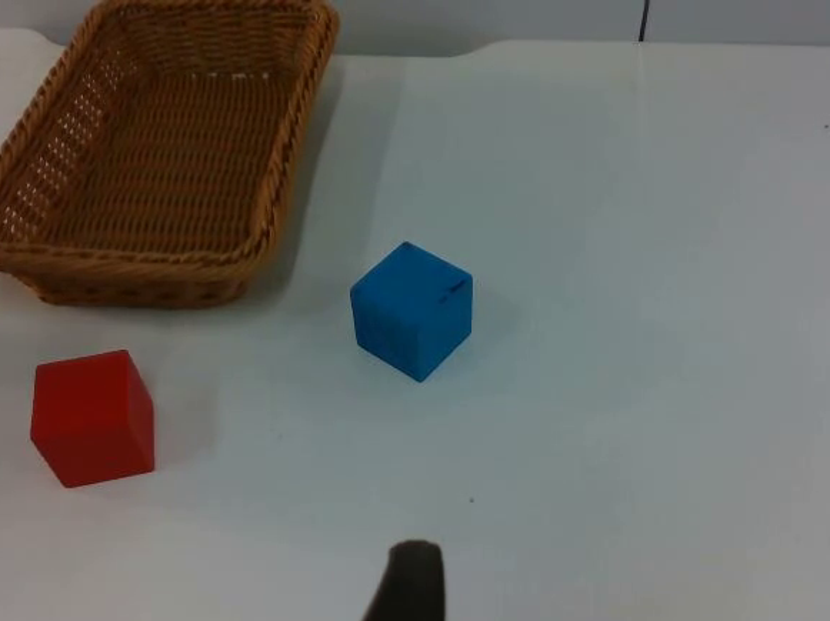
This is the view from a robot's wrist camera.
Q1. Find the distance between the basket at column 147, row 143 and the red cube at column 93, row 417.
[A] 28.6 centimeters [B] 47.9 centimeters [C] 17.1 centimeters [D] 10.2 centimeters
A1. A

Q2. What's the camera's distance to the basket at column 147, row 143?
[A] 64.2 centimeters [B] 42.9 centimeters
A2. A

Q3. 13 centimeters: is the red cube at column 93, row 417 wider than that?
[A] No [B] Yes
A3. A

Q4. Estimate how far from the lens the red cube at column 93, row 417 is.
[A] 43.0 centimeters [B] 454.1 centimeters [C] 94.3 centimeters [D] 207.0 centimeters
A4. A

